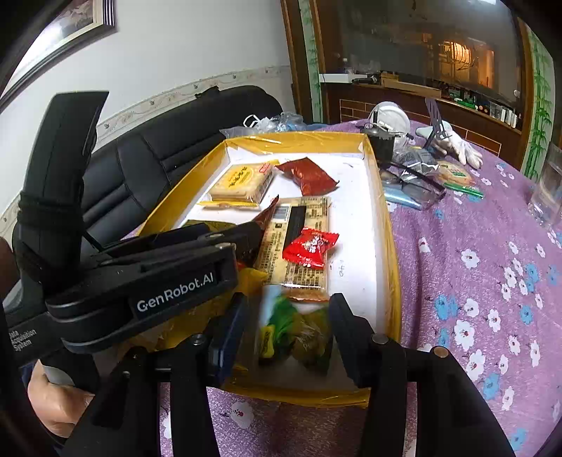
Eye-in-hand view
Operator: How far away from the viewer does point (231,194) sit? (Unit: inches)
Robot: 9.7 inches.
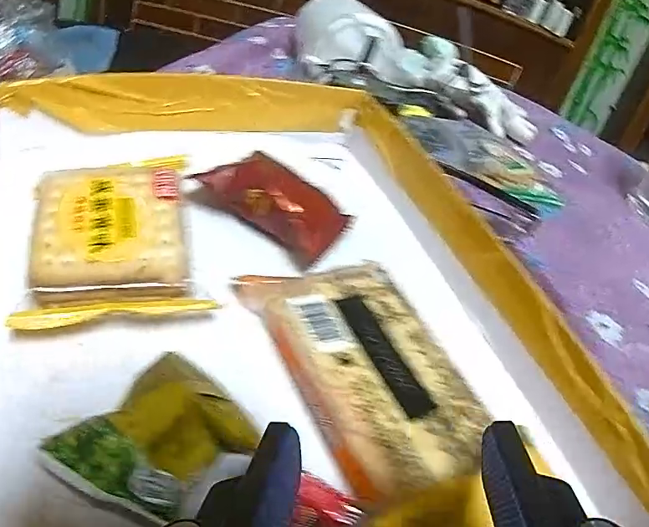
Operator: How far away from the viewer does point (218,7) sit? (Unit: inches)
Robot: 44.0 inches.
